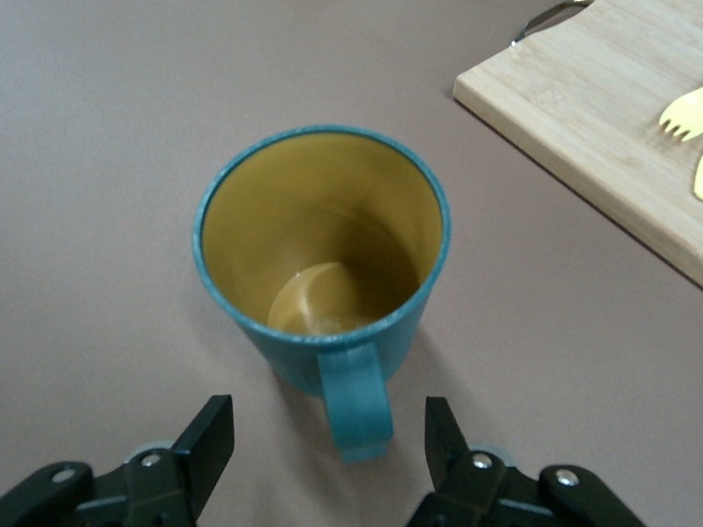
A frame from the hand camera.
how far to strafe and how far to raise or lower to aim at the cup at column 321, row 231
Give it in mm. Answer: 7 mm left; 76 mm up
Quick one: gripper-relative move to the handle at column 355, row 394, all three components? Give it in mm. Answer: 10 mm right; 29 mm up; 38 mm back
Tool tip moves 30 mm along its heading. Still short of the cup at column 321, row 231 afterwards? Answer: yes
